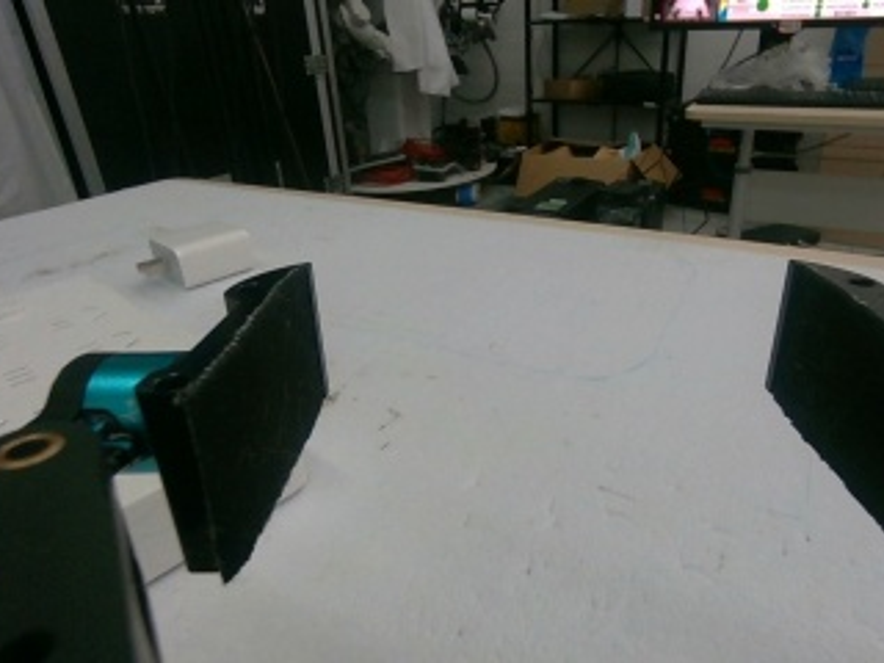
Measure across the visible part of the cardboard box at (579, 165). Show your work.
Real size ≈ 67.7 cm
Opposite edges: (519, 169), (671, 160)
Apparent size = √((671 − 519)² + (169 − 160)²) = 152 px
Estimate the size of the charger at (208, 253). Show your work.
Real size ≈ 6.6 cm
Opposite edges: (146, 261), (251, 249)
Apparent size = √((251 − 146)² + (261 − 249)²) = 106 px
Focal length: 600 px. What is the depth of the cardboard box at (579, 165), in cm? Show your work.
Distance from the camera = focal length × real size / apparent size = 600 × 67.7 / 152 = 267.2 cm
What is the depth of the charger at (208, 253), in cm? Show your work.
Distance from the camera = focal length × real size / apparent size = 600 × 6.6 / 106 = 37.4 cm
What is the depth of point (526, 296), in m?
0.354
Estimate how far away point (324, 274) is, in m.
0.397
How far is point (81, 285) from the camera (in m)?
0.313
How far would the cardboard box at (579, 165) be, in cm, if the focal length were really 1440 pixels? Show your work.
Distance from the camera = focal length × real size / apparent size = 1440 × 67.7 / 152 = 641.4 cm
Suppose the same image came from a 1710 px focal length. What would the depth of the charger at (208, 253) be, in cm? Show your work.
Distance from the camera = focal length × real size / apparent size = 1710 × 6.6 / 106 = 106.5 cm
